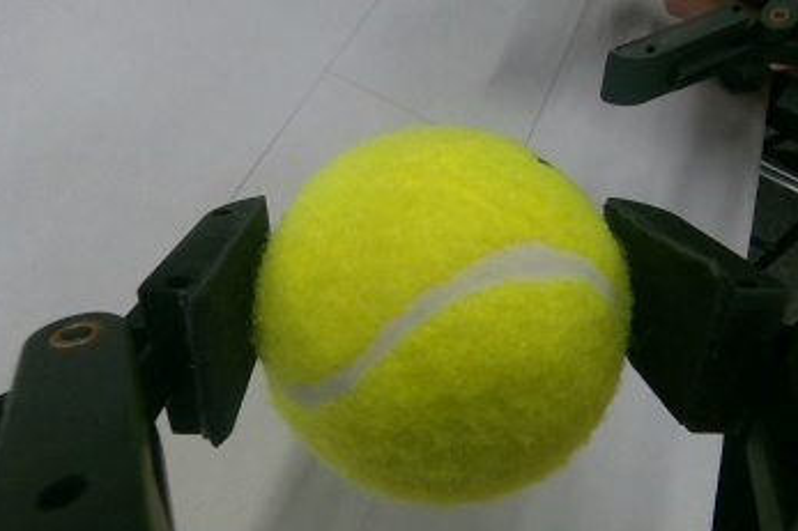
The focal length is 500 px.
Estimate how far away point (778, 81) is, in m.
0.282
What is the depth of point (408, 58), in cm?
23.0
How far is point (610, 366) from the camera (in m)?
0.084
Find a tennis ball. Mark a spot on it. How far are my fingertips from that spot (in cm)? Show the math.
Where the fingertips would meet: at (424, 254), depth ≈ 10.8 cm
Tennis ball: at (440, 316), depth ≈ 7.4 cm
Forward = object depth - fingertip depth = 7.4 - 10.8 = -3.4 cm
Right of the fingertips ≈ 0.1 cm
Down from the fingertips ≈ 1.1 cm
Distance = √(forward² + right² + down²) = √((-3.4)² + 0.1² + 1.1²) = 3.6 cm
